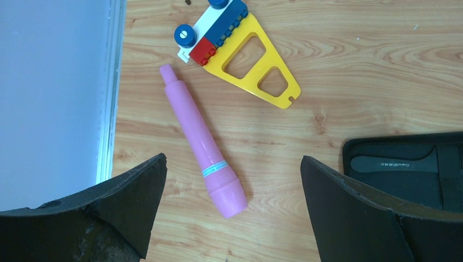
Which way should I jog the tool to line it up with the black case seen at <407, 165>, left or right? Tell me briefly. right
Camera view: the pink tube seen at <225, 191> left or right of the gripper? Tell me briefly. left
if the hand moves 14 cm straight ahead, does it still fall short of the black case seen at <407, 165>
(Y/N) N
Along the gripper's forward direction, how far do the fingertips have left to the pink tube seen at <225, 191>, in cm? Tell me briefly. 5.0 cm or so.
